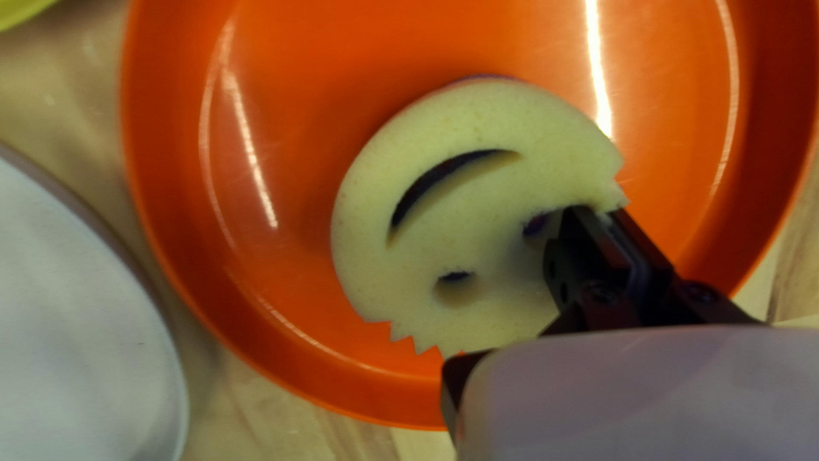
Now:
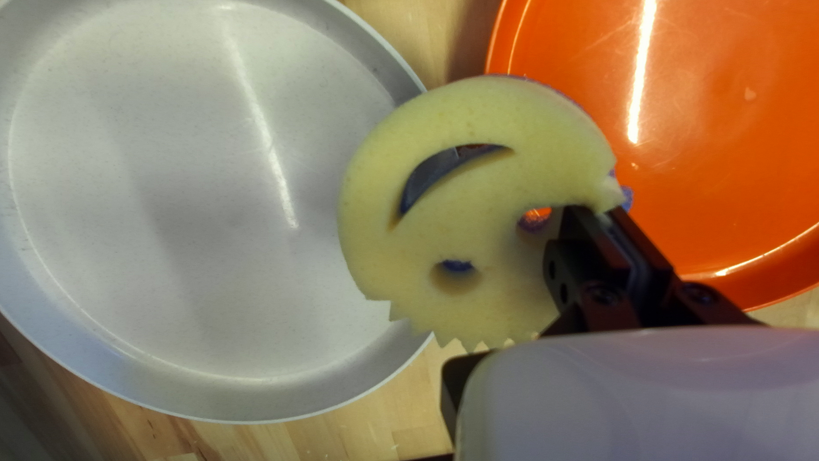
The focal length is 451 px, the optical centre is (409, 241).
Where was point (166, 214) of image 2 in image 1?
out of view
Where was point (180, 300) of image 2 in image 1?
out of view
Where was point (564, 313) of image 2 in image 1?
on the gripper
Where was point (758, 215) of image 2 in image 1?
hidden
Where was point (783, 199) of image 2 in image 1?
hidden
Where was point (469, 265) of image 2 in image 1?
moved
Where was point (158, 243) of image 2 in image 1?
out of view
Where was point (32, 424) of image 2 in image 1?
out of view
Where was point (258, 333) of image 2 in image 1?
out of view
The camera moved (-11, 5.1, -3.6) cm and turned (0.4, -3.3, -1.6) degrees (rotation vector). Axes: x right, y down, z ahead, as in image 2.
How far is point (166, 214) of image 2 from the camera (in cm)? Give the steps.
In image 1: out of view, so can't triangulate
Depth by eye ≈ 23.9 cm
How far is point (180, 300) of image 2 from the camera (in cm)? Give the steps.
In image 1: out of view, so can't triangulate
Depth by eye ≈ 26.3 cm
